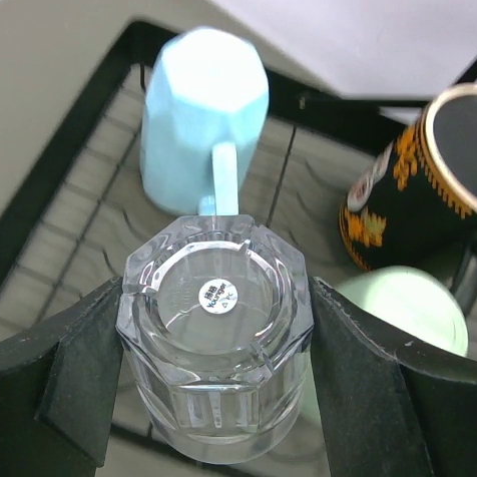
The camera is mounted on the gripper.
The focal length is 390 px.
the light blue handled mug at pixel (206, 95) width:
72 mm
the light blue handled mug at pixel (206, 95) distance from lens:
210 mm
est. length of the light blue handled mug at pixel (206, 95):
128 mm
